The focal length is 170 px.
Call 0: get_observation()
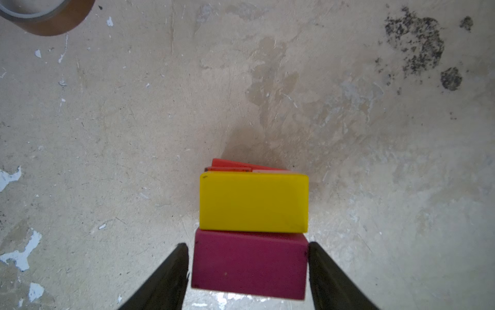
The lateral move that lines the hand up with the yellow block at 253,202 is 4 millimetres right.
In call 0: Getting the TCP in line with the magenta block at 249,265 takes 2 millimetres right and 1 millimetre down.
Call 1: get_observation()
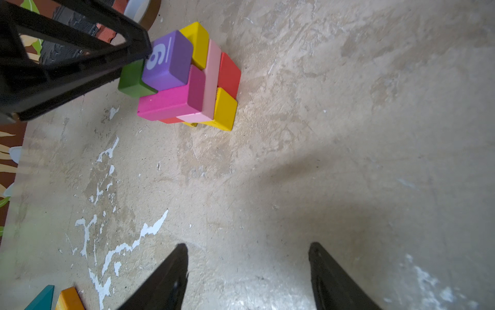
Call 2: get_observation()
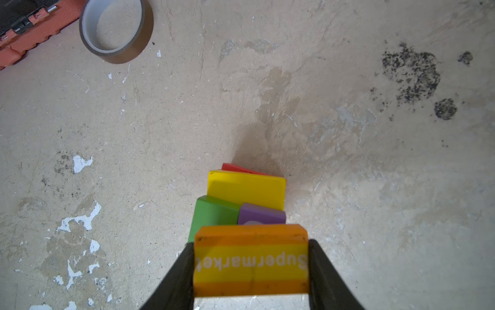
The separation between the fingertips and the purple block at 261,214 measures 24 millimetres.
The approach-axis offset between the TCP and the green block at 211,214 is 26 millimetres.
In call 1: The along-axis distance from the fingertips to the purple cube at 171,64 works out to 61 millimetres.
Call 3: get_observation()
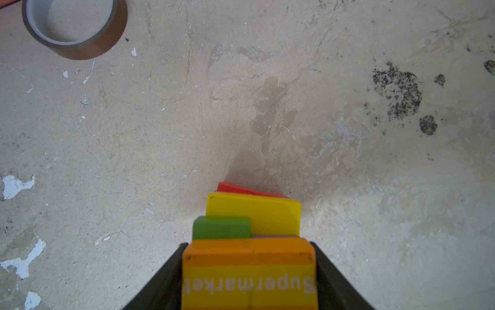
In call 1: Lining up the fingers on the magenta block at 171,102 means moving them 52 millimetres left and 62 millimetres up.
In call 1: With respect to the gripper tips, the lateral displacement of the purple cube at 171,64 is 46 millimetres left.
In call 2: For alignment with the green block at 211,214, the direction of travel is left.
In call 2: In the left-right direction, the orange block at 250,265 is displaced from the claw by 2 millimetres right.
